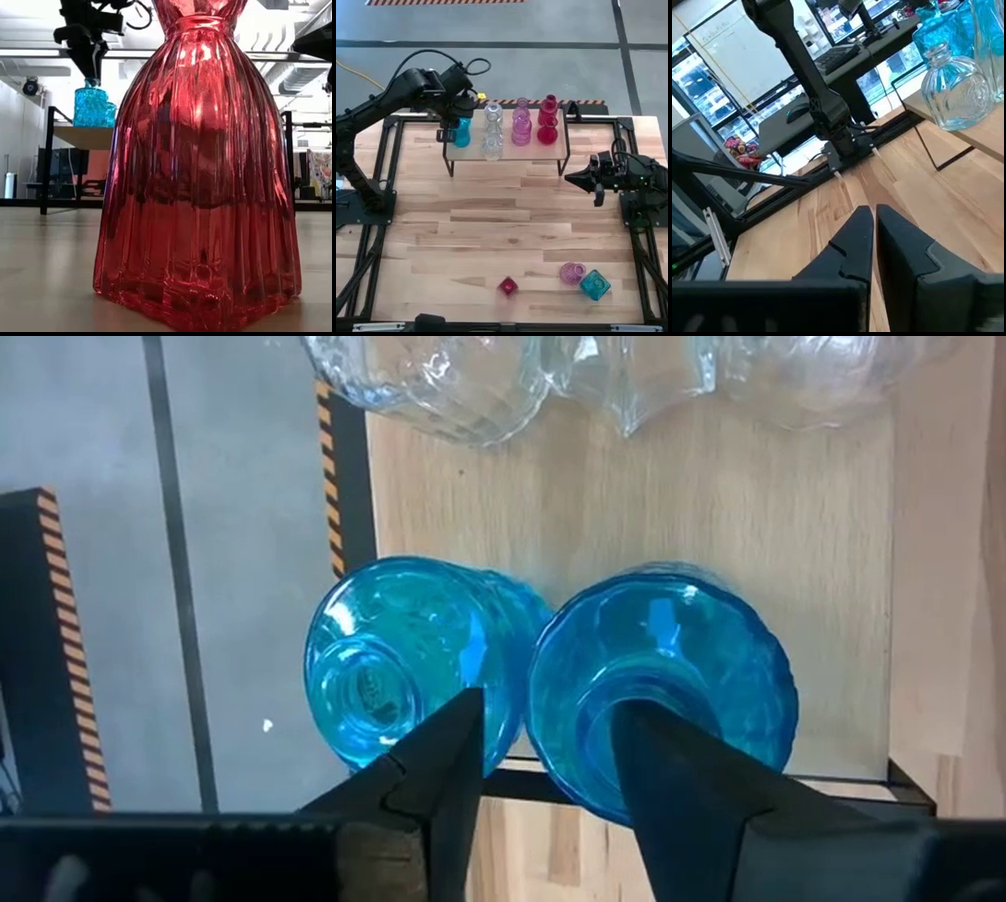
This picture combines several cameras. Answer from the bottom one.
i need the depth for the point at x=940, y=483
Report lengths in feet. Round it. Digits only.

1

Taking depth into account, what's the distance between the point at x=940, y=483 and the blue vase at x=589, y=674 in feet? Round it. Digits only.

1

Distance of the point at x=205, y=666 from the lens in feet? Round it. Digits only.

5

